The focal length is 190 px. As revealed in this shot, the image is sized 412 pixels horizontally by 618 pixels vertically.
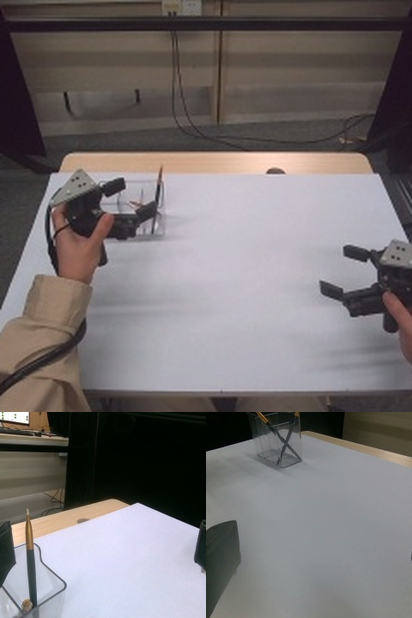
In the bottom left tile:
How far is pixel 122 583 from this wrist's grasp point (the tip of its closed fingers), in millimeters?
223

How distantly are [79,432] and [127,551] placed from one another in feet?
3.685

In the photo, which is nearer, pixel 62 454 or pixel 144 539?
pixel 144 539

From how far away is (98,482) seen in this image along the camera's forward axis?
1596 millimetres

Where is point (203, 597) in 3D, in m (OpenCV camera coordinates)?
(0.166, 0.136, 0.322)

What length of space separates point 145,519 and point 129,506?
9.1 cm

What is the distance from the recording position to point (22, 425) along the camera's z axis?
1568 mm

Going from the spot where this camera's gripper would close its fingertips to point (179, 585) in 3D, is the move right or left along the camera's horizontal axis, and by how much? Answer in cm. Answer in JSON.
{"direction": "right", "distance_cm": 13.1}

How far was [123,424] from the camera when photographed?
4.513 feet

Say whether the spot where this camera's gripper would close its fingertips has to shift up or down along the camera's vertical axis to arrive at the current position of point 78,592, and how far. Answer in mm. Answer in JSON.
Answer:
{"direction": "down", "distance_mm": 106}

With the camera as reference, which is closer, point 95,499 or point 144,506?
point 144,506

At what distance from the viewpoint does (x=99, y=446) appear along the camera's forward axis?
4.721ft

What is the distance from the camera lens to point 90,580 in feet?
0.977

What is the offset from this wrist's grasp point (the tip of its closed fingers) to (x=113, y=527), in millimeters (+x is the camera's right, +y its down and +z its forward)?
(27, 24, 364)

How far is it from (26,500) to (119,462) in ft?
3.570

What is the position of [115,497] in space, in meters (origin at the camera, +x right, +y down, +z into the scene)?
(0.097, -0.142, 1.523)

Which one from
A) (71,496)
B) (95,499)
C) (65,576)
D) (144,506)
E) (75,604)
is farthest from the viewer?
(95,499)

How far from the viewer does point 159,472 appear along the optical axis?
1.260 m

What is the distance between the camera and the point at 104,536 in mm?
430

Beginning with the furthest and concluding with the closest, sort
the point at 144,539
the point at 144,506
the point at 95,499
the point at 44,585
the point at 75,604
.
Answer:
the point at 95,499
the point at 144,506
the point at 144,539
the point at 75,604
the point at 44,585

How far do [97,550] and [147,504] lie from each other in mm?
1046

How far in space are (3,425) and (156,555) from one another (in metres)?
1.716

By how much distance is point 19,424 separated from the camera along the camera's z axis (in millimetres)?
1540

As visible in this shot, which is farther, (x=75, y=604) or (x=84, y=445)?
(x=84, y=445)

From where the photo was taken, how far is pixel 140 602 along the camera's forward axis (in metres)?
0.280

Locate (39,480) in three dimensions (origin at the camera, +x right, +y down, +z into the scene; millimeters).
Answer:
(-585, -318, 1657)

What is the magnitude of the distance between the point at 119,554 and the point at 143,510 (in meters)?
0.285
